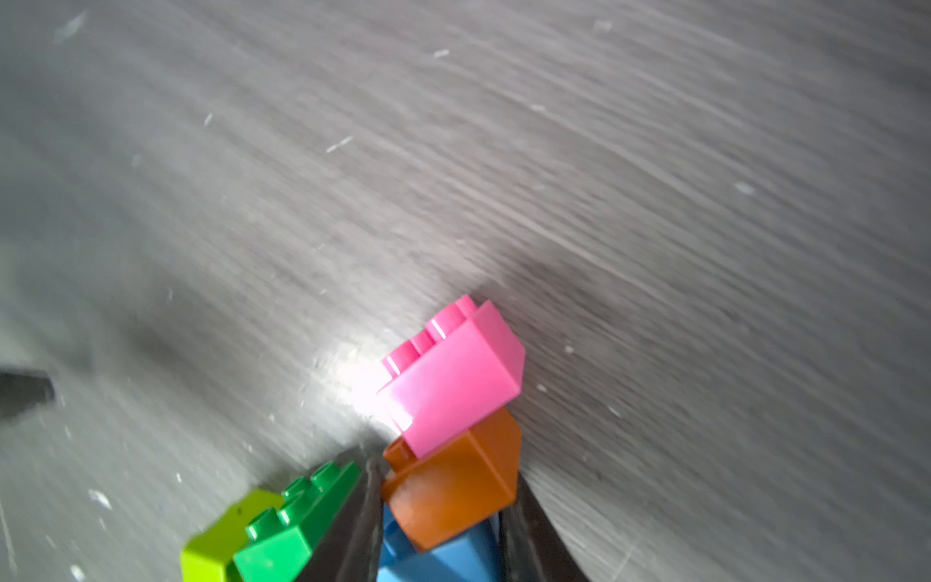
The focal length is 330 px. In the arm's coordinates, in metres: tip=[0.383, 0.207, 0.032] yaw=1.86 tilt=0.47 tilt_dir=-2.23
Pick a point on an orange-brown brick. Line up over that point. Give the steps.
Orange-brown brick: at (454, 489)
Spot straight below the gripper: (451, 479)
Error right in the image ≈ 0.006 m
Error up in the image ≈ 0.009 m, after correcting for the viewing angle (in raw pixels, the point is below the landing spot)
Image right, in the arm's axes = (cos(yaw), sin(yaw)) = (cos(1.86), sin(1.86)) = (-0.285, 0.958)
Image up, in the arm's axes = (-sin(yaw), cos(yaw)) = (-0.958, -0.285)
Move = error right × image right + error up × image up = 0.006 × (-0.285, 0.958) + 0.009 × (-0.958, -0.285) = (-0.010, 0.003) m
New position = tip + move = (0.383, 0.207) + (-0.010, 0.003) = (0.373, 0.210) m
Length of the move = √((-0.010)² + 0.003²) = 0.010 m
Lined up to begin with (within 0.02 m)? 0.010 < 0.02, so yes
